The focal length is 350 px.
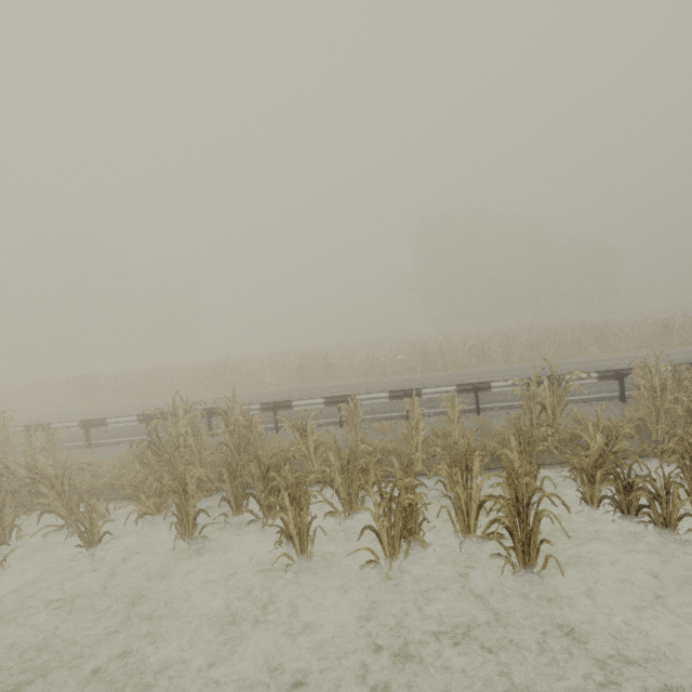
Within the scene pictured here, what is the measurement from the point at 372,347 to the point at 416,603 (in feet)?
98.1

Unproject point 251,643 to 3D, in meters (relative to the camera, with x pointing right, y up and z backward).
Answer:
(-1.18, -3.71, -4.30)

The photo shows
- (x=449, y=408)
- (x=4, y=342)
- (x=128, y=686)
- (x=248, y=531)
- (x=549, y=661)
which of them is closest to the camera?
(x=549, y=661)

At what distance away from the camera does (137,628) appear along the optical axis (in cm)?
473

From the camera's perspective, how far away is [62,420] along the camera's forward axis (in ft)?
50.8

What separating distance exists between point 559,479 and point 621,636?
10.3 ft

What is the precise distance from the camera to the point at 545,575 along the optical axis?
192 inches

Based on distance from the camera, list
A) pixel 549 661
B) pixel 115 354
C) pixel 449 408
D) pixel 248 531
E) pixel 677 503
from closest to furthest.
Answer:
pixel 549 661 → pixel 677 503 → pixel 248 531 → pixel 449 408 → pixel 115 354

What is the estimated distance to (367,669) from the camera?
3.82 meters

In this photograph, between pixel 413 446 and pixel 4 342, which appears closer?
pixel 413 446

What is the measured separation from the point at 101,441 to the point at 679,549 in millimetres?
14264

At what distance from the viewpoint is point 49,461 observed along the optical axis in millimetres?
7242

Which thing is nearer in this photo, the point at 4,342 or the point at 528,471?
the point at 528,471

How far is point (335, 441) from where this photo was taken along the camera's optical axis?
5996mm

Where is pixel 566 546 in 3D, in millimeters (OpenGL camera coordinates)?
(3448, -3143, -5422)

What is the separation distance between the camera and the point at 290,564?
489 cm

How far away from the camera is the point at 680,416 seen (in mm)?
6246

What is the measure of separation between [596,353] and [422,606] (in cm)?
2034

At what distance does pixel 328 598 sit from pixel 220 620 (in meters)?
1.49

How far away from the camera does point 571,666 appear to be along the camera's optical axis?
11.9ft
